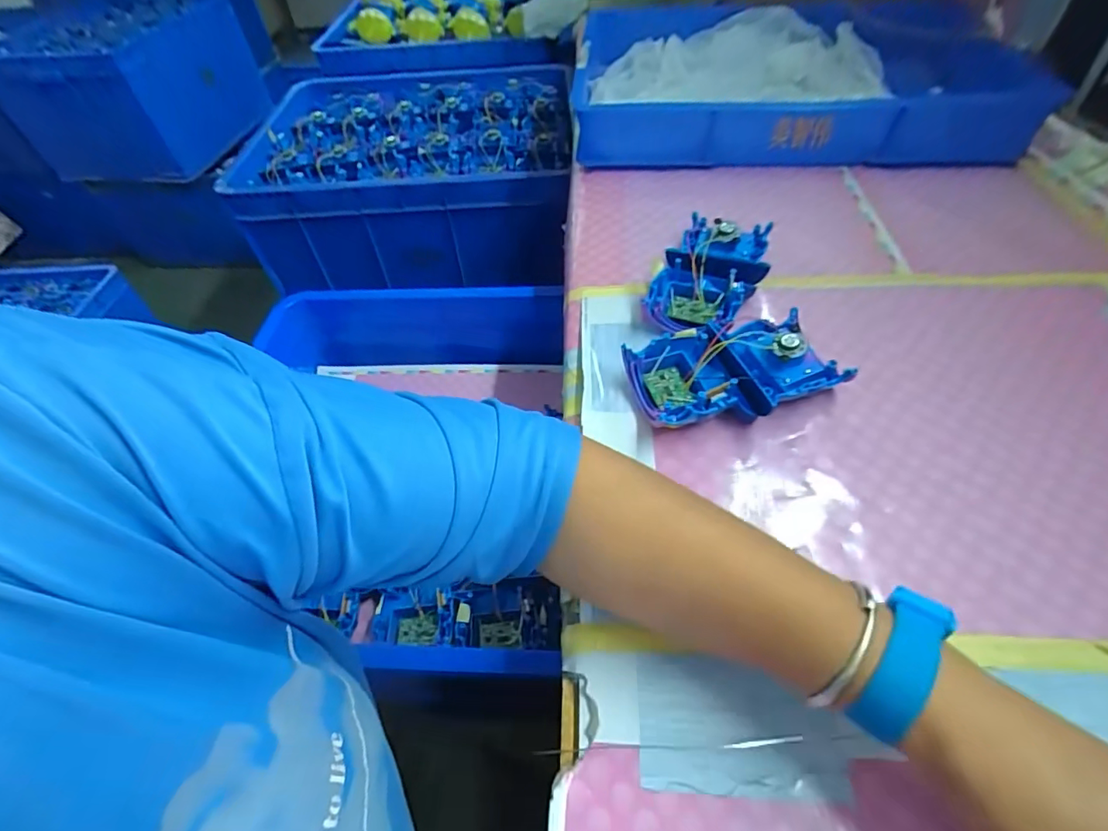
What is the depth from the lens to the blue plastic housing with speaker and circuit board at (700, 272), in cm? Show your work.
Edge pixels: (648, 316), (772, 223)
True size across the line of sight ≈ 14.8 cm
Size in the image = √((772 - 648)² + (316 - 223)²) = 155 px
Focal length ≈ 510 px
Depth = focal length × true size / size in the image = 510 × 14.8 / 155 = 48.7 cm
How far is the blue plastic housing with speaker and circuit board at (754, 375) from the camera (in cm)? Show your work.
Edge pixels: (642, 410), (855, 367)
True size across the line of sight ≈ 17.7 cm
Size in the image = √((855 - 642)² + (410 - 367)²) = 217 px
Depth = focal length × true size / size in the image = 510 × 17.7 / 217 = 41.6 cm
